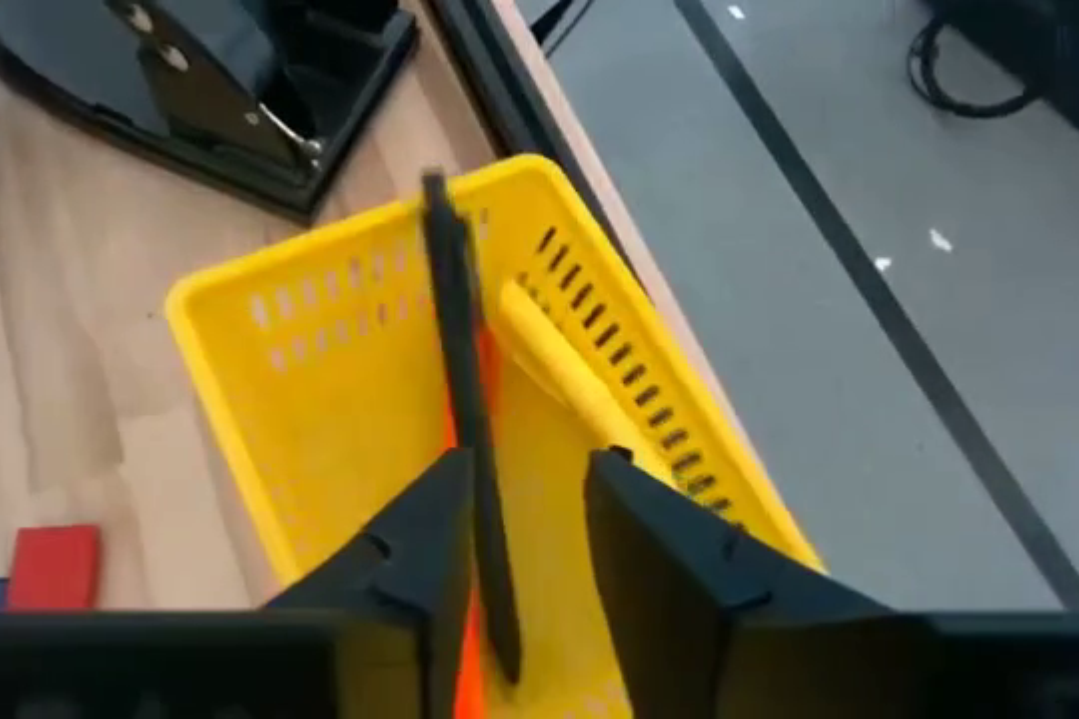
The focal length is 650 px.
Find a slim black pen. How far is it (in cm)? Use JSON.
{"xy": [462, 380], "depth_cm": 18.4}
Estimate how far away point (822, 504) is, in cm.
113.6
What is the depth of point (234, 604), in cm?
18.7
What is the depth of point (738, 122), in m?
1.447
